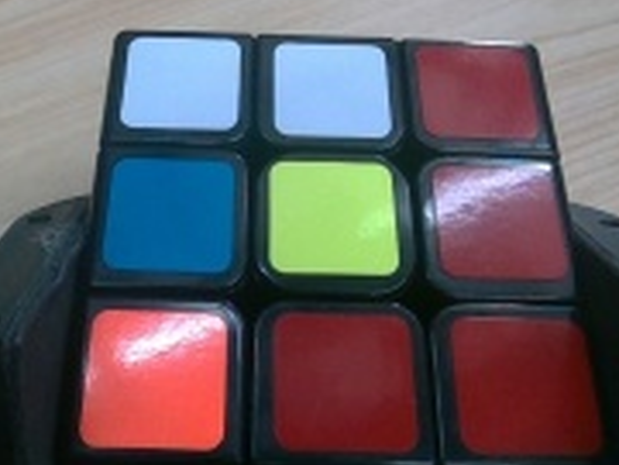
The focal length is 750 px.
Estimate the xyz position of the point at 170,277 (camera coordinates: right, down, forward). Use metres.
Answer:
(-0.016, 0.005, 0.087)

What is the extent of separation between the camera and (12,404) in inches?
2.68

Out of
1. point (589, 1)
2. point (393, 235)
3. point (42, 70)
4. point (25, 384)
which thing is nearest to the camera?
point (25, 384)

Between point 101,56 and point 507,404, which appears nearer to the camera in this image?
point 507,404

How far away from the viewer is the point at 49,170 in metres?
0.149

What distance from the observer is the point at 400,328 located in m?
0.086

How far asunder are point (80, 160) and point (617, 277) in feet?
0.349

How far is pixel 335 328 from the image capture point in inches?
3.36

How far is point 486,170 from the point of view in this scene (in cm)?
9.7

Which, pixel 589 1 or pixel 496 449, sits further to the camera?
pixel 589 1

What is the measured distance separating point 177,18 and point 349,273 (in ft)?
0.344

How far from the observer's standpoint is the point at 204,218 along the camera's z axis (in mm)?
90

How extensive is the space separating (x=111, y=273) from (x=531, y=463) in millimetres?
51

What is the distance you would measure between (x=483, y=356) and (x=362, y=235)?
0.020 m

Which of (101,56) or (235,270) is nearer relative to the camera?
(235,270)

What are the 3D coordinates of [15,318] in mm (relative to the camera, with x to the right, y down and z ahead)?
(-28, 8, 69)

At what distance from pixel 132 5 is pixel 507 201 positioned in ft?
0.368

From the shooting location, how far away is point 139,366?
0.081 meters

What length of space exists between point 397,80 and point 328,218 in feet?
0.077

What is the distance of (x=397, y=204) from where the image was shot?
0.306 ft

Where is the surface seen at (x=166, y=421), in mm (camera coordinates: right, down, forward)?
(-15, 20, 79)

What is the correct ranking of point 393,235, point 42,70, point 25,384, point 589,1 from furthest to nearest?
point 589,1 > point 42,70 > point 393,235 > point 25,384

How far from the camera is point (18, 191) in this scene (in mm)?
146
